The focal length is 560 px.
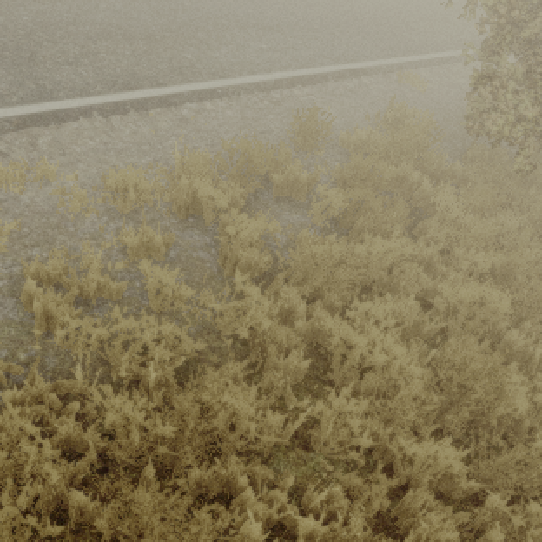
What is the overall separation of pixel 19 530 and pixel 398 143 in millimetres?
6713

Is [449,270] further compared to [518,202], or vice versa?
[518,202]

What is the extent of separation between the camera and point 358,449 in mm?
4340

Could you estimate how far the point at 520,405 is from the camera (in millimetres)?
4466

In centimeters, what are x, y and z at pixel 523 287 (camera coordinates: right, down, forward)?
(281, 25, 653)

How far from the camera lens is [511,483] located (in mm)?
4080

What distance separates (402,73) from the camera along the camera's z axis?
12.3 metres

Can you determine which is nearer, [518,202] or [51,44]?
[518,202]

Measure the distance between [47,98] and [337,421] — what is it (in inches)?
224

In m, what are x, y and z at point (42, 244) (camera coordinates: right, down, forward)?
(-2.15, -0.22, 5.16)

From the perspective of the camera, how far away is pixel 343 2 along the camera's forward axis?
1523 cm

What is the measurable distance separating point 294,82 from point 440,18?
27.1 feet

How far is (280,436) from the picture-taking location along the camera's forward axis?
4102 mm

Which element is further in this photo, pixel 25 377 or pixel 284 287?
pixel 284 287

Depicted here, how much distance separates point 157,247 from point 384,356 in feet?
7.64

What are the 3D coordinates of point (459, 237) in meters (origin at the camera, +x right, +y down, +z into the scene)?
(2.10, -0.31, 6.60)

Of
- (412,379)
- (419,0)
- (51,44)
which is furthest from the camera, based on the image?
(419,0)

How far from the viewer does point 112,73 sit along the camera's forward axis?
8334 millimetres

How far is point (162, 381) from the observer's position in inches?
167

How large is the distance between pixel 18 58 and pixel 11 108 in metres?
1.47

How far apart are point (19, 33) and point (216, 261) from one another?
543cm

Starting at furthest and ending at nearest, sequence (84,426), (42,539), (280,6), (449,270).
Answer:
(280,6) > (449,270) > (84,426) > (42,539)

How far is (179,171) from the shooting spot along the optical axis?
631 cm
